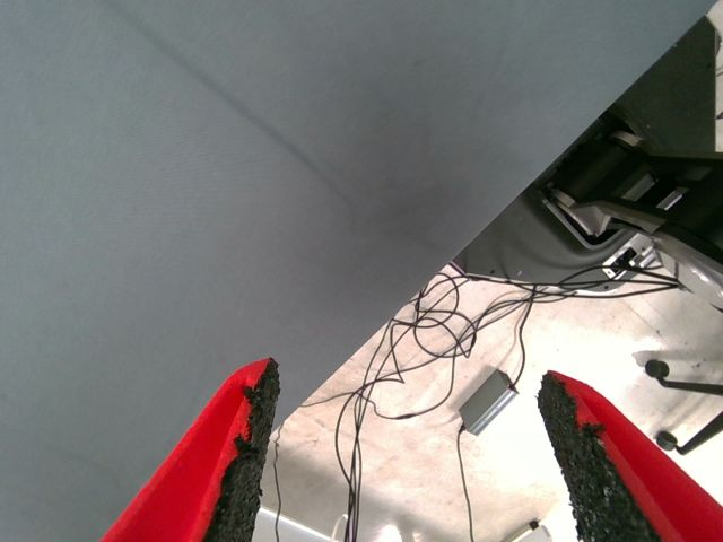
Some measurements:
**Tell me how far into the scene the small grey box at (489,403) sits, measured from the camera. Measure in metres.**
1.428 metres.

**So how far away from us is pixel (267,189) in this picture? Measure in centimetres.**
22.3 centimetres.

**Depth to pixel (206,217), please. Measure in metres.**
0.226 metres.

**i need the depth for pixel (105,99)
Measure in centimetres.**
19.6 centimetres.

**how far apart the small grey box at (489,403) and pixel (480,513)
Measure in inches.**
26.6 inches.

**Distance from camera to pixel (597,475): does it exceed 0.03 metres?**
Yep.

